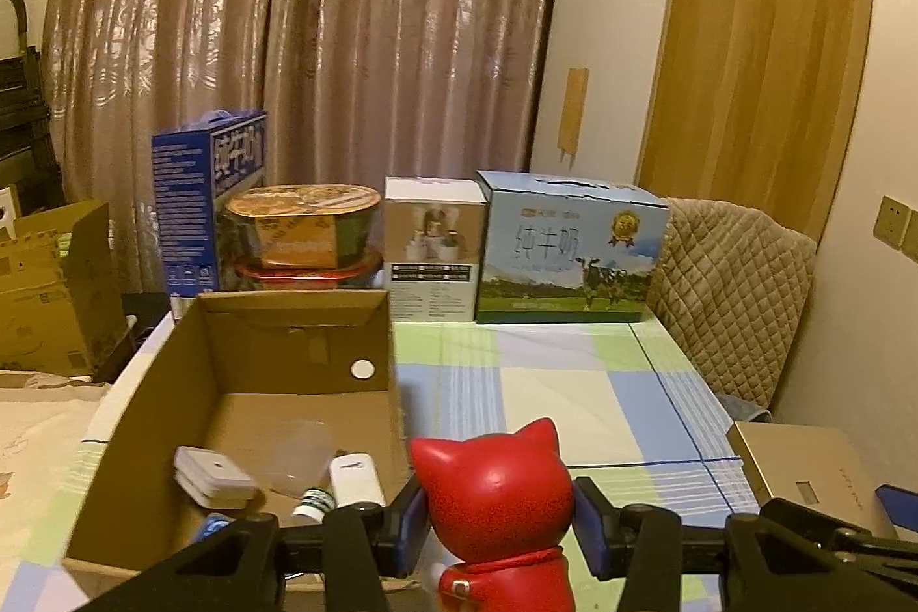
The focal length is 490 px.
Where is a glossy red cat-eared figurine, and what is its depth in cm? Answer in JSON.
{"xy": [499, 494], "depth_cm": 12.9}
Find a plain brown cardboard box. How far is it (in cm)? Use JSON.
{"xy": [246, 364], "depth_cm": 48.5}
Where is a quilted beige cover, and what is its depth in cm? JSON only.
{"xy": [734, 273], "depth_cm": 85.5}
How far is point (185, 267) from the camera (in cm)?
54.5
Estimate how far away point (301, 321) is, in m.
0.470
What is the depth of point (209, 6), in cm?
101.2
